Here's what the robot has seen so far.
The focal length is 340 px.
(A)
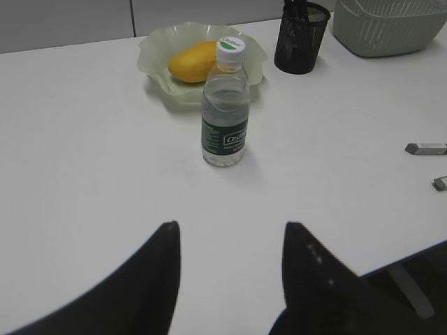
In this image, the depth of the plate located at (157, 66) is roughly 565 millimeters.
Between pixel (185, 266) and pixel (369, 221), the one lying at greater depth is pixel (369, 221).
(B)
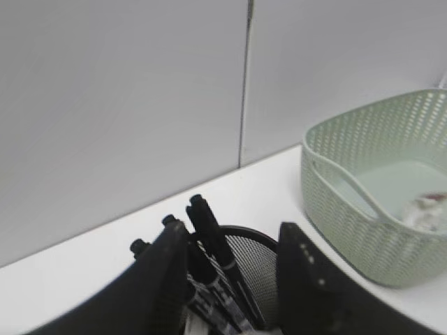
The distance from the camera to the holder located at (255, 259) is 209 millimeters.
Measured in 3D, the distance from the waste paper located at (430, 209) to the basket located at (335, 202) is 125 millimeters.
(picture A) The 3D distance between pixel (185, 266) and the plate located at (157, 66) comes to 341 millimeters.
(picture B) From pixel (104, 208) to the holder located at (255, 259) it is 175 millimeters.
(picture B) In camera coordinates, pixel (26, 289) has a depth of 280 millimeters.
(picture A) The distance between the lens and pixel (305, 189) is 438 millimeters.
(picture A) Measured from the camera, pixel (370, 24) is 606 millimeters away.
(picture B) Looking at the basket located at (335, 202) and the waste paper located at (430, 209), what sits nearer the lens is the basket.
